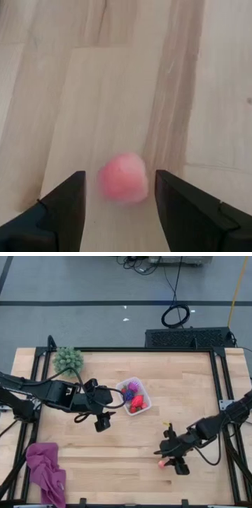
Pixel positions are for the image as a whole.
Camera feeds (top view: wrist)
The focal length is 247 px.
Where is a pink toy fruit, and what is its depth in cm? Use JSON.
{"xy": [123, 179], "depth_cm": 14.3}
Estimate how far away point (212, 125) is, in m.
0.149
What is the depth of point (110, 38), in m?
0.187
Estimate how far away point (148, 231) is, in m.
0.149
